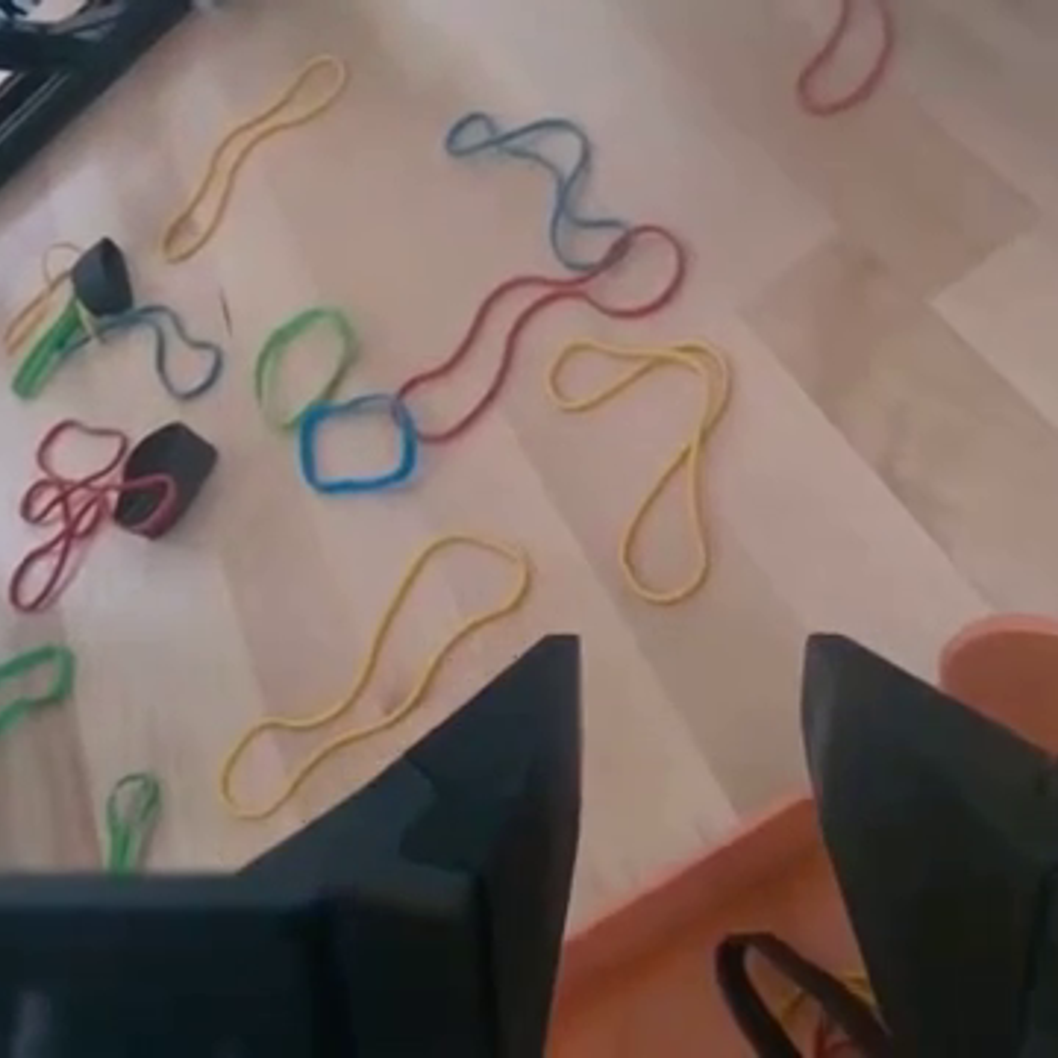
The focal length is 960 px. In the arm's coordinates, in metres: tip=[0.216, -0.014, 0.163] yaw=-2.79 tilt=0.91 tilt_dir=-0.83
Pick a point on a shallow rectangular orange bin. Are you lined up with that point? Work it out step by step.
Shallow rectangular orange bin: at (636, 994)
Spot straight below the gripper: (922, 860)
Offset right in the image ≈ -0.083 m
Offset up in the image ≈ -0.031 m
Image right, in the arm's axes = (cos(yaw), sin(yaw)) = (cos(-2.79), sin(-2.79)) = (-0.939, -0.344)
Image up, in the arm's axes = (-sin(yaw), cos(yaw)) = (0.344, -0.939)
Move = offset right × image right + offset up × image up = -0.083 × (-0.939, -0.344) + (-0.031) × (0.344, -0.939) = (0.067, 0.058) m
Goal = tip + move = (0.216, -0.014) + (0.067, 0.058) = (0.283, 0.044) m
Distance to move = √(0.067² + 0.058²) = 0.089 m
Lined up (within 0.02 m)? 0.089 ≥ 0.02, so no
